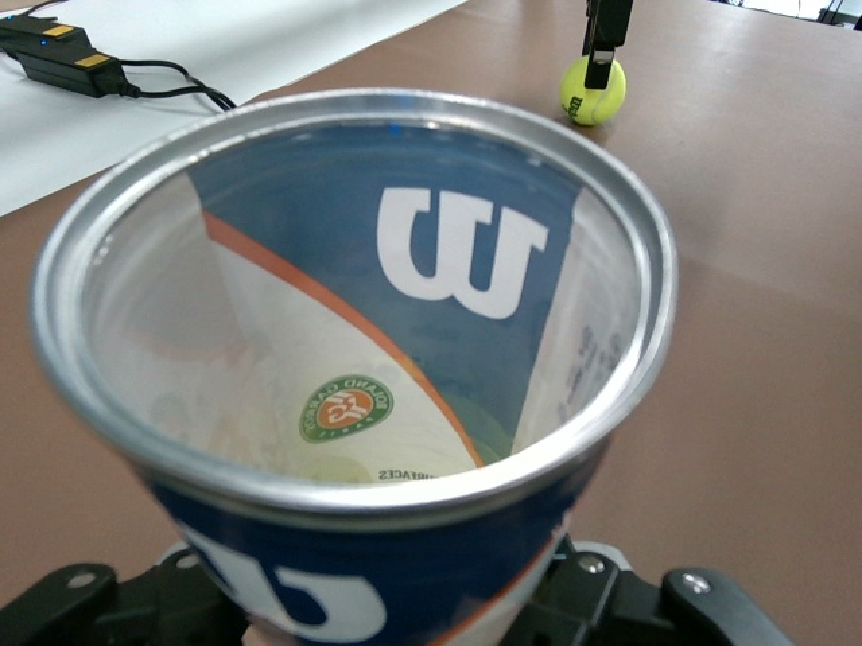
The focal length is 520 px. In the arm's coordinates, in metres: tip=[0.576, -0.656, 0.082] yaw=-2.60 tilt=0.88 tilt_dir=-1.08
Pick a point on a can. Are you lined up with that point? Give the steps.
Can: pixel (360, 322)
Where the gripper would land if it went straight down: (402, 612)
Error right in the image ~ -0.012 m
Error up in the image ~ 0.027 m
Image right, in the arm's axes = (cos(yaw), sin(yaw)) = (cos(-2.60), sin(-2.60)) = (-0.857, -0.516)
Image up, in the arm's axes = (-sin(yaw), cos(yaw)) = (0.516, -0.857)
Move = error right * image right + error up * image up = -0.012 * (-0.857, -0.516) + 0.027 * (0.516, -0.857) = (0.024, -0.017) m
Target = tip + move = (0.576, -0.656) + (0.024, -0.017) = (0.600, -0.673) m
Distance to move = sqrt(0.024**2 + (-0.017)**2) = 0.029 m
Lined up (within 0.02 m)? 0.029 >= 0.02, so no
